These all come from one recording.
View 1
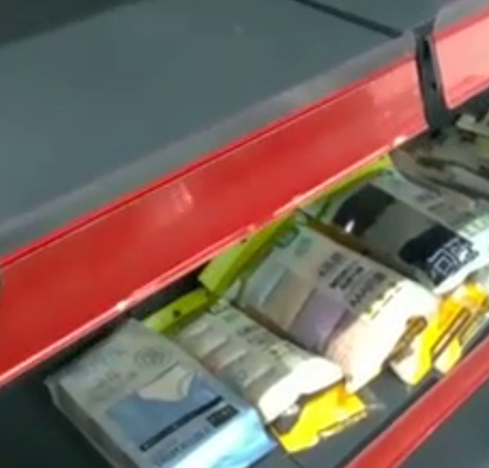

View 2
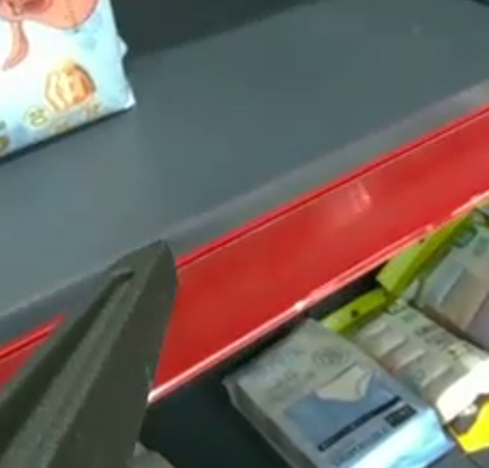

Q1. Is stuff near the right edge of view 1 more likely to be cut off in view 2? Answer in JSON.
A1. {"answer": "yes"}

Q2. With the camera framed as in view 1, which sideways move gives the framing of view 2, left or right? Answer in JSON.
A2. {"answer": "left"}

